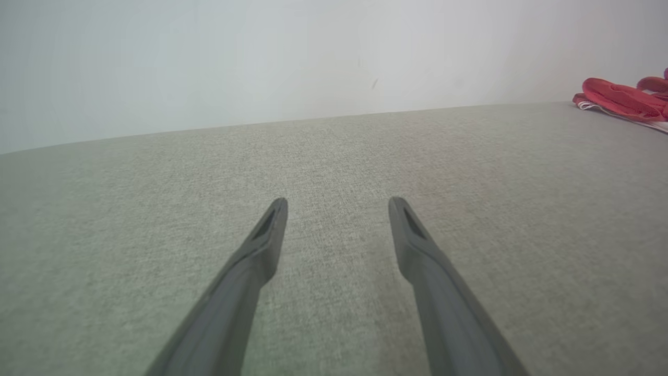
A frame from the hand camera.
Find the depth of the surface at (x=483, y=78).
0.519 m
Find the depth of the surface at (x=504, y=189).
0.165 m
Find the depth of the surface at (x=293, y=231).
0.133 m
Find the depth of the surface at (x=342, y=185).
0.166 m
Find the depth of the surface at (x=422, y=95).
0.505 m
